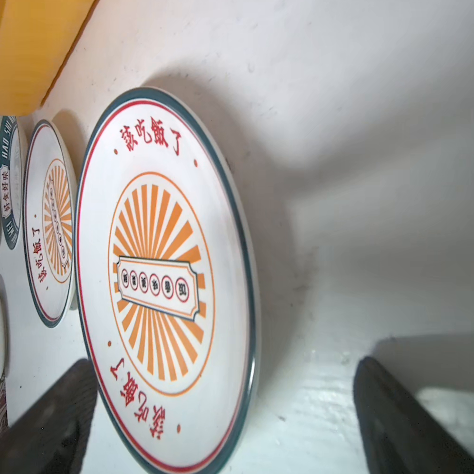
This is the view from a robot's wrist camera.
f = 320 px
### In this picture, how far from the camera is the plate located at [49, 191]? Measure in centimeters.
33.9 centimetres

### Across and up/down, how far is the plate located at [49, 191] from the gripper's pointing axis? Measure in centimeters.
Left: 18.4 centimetres and down: 6.4 centimetres

